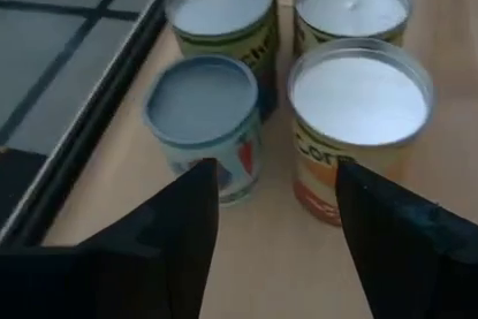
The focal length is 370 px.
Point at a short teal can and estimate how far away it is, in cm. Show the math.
Location: (200, 112)
Edges: (152, 132), (259, 127)
Size in pixels = sqrt((259 - 152)^2 + (132 - 127)^2) = 107 px
Physical size ≈ 5.5 cm
Depth = focal length * physical size / size in pixels = 370 * 5.5 / 107 = 19.0 cm
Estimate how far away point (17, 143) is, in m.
1.42
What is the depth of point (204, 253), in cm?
8.5
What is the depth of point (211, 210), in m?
0.09
